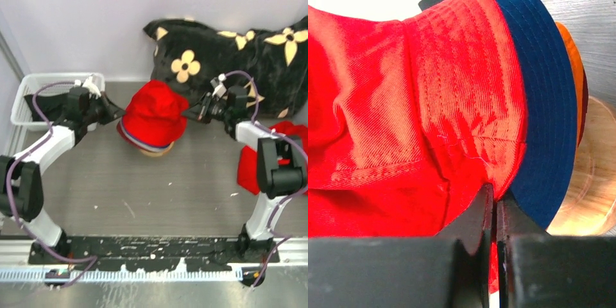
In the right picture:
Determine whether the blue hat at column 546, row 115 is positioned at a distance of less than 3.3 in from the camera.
No

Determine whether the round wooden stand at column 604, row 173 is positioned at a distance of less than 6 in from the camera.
No

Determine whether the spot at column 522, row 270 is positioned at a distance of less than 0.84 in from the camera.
No

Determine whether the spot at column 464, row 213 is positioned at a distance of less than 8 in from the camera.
Yes

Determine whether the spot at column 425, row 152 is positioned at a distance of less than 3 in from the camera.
No

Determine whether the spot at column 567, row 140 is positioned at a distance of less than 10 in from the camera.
Yes

